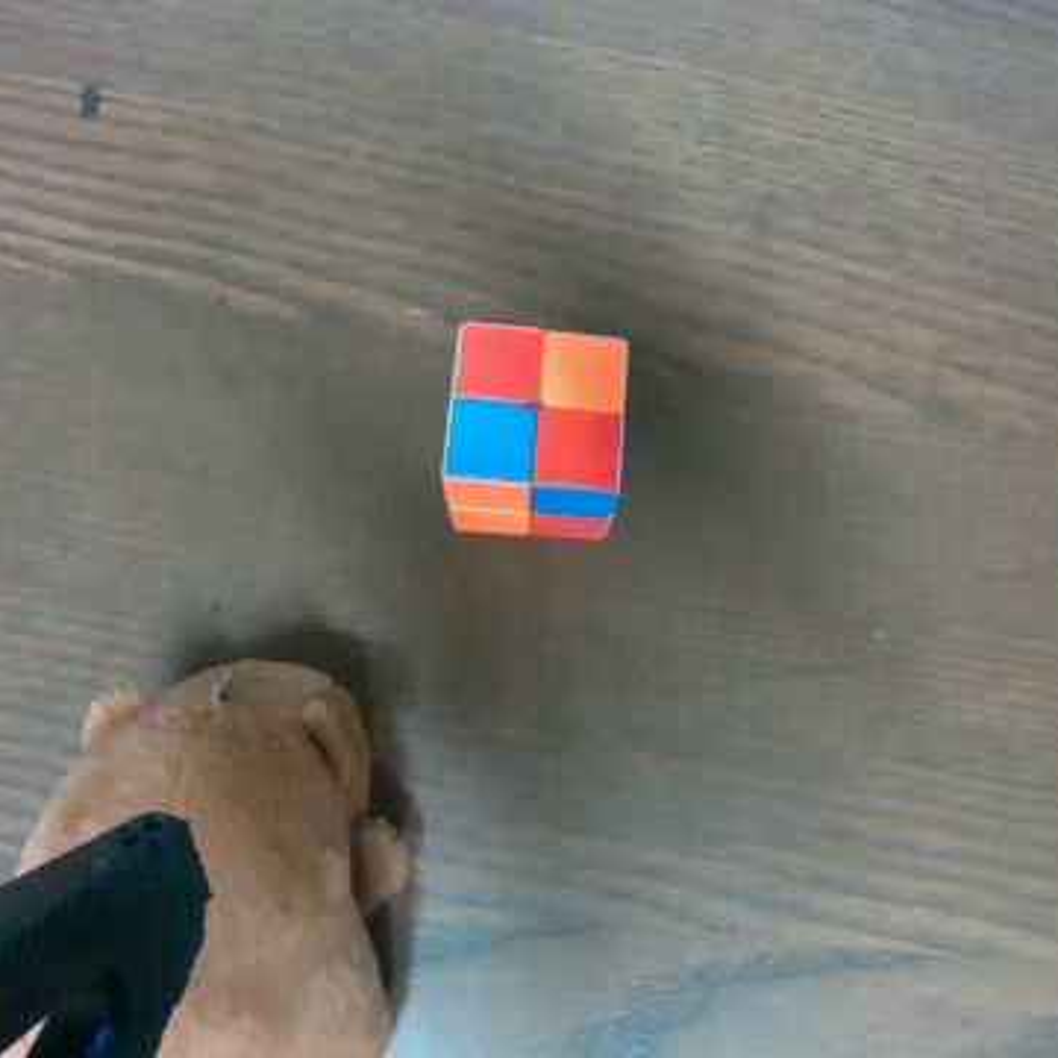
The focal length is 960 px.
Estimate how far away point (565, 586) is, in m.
0.31
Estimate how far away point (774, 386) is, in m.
0.34
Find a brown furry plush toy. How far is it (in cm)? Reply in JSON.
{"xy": [236, 753], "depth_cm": 21.5}
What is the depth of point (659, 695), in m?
0.30
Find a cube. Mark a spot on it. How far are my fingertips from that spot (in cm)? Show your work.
Where the fingertips would meet: pixel (630, 869), depth: about 9.5 cm
Cube: pixel (536, 395), depth: about 27.4 cm
Ahead = object depth - fingertip depth = 27.4 - 9.5 = 17.9 cm
Right of the fingertips: about -2.9 cm
Down from the fingertips: about -7.3 cm
Distance = sqrt(ahead^2 + right^2 + down^2) = sqrt(17.9^2 + (-2.9)^2 + (-7.3)^2) = 19.5 cm
